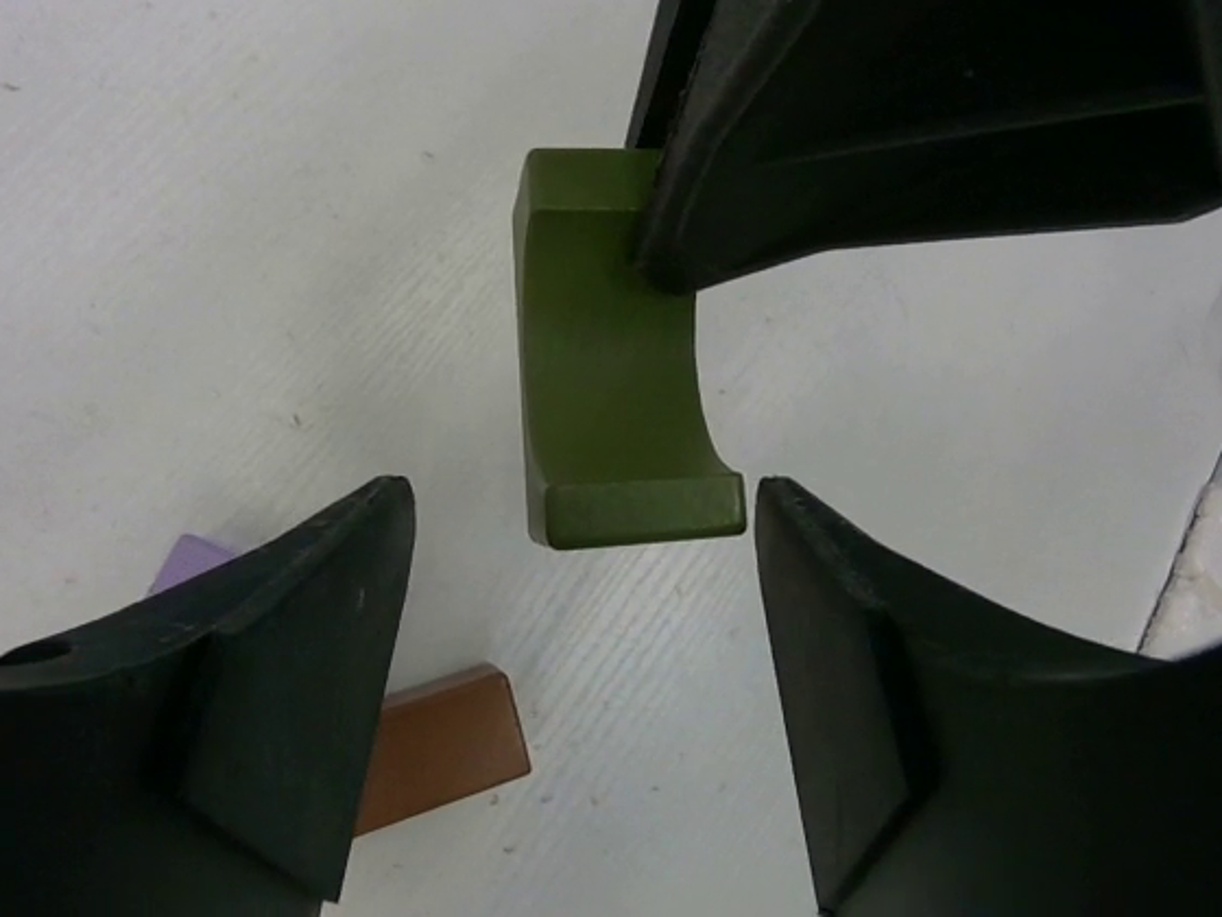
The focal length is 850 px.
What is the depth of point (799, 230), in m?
0.142
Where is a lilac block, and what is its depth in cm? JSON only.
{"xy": [195, 546], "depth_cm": 23.3}
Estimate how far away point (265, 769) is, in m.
0.089
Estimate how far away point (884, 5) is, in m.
0.098
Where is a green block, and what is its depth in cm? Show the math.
Position in the image: (625, 470)
Edges: (617, 151), (638, 541)
Apparent size = √((638 - 617)² + (541 - 151)²) = 391 px
Physical size ≈ 6.8 cm
Depth = focal length × physical size / apparent size = 850 × 6.8 / 391 = 14.8 cm
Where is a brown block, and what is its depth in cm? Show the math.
Position in the image: (450, 743)
Edges: (408, 691), (447, 802)
Apparent size = √((447 - 408)² + (802 - 691)²) = 118 px
Physical size ≈ 3.2 cm
Depth = focal length × physical size / apparent size = 850 × 3.2 / 118 = 23.1 cm
